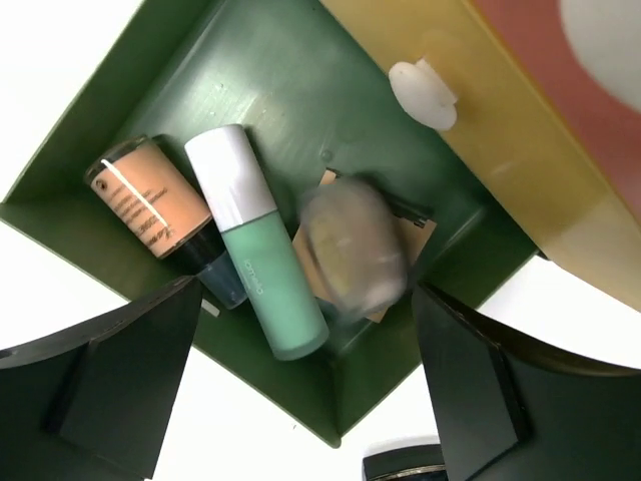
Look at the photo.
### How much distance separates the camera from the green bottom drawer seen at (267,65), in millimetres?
199 millimetres

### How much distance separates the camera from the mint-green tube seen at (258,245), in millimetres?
186 millimetres

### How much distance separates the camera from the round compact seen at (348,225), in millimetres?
194 millimetres

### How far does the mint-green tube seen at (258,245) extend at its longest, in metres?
0.071 metres

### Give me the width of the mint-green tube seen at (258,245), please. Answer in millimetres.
29 millimetres

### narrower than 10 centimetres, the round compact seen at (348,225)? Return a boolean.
True

